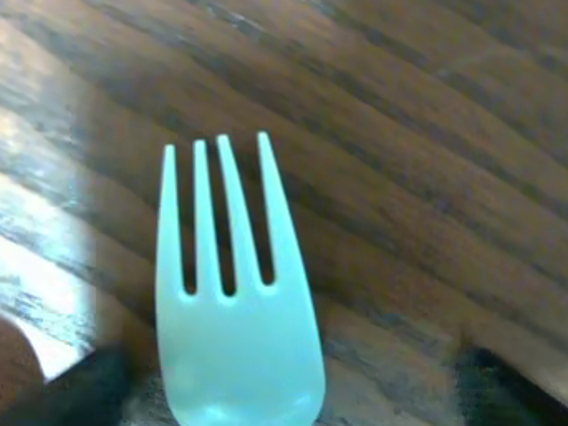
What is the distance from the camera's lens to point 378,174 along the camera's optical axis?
0.297 ft

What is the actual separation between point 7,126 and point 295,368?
6.2 cm

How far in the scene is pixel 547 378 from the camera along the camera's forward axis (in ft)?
0.327

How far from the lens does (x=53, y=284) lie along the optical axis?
95 millimetres

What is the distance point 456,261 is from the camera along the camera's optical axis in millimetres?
94

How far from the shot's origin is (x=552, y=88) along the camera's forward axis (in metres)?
0.087

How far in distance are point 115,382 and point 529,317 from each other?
7.4 centimetres

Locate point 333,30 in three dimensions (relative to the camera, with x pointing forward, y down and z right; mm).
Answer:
(85, -29, 8)

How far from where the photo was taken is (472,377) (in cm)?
8.9

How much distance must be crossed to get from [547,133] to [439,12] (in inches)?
1.07

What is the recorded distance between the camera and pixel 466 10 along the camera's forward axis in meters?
0.084

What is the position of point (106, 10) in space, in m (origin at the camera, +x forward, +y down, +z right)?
(0.084, -0.032, -0.028)

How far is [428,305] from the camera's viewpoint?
96mm

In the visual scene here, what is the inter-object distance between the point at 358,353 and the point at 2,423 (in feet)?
0.189

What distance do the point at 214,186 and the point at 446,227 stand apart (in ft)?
0.132

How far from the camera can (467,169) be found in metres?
0.090

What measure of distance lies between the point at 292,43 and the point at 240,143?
18mm

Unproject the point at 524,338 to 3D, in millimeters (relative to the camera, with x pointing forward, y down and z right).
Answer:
(98, 23, 43)
